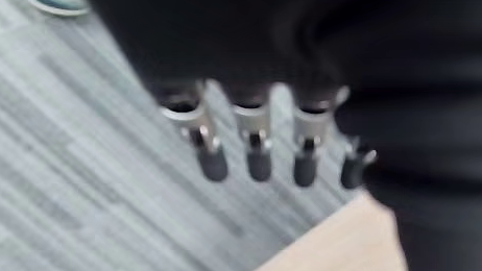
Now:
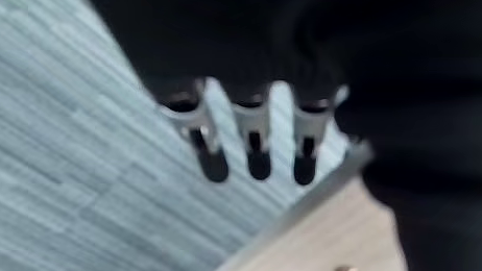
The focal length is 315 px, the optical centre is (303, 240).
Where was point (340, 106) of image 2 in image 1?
on the gripper
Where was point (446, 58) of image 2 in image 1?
on the gripper
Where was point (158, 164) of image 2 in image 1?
hidden
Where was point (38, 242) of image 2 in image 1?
hidden
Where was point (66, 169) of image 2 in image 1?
hidden
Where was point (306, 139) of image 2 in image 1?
on the gripper
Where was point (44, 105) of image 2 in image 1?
hidden
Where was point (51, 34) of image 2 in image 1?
hidden
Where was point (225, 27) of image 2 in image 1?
on the gripper
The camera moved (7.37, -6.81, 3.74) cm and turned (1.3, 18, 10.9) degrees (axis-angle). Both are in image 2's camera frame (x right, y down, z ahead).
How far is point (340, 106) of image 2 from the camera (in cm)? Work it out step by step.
Same point in image 1: it moves with the camera, so can't triangulate
Depth by eye ~ 5.6 cm
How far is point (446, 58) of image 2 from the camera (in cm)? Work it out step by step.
Same point in image 1: it moves with the camera, so can't triangulate
Depth by eye ~ 4.0 cm
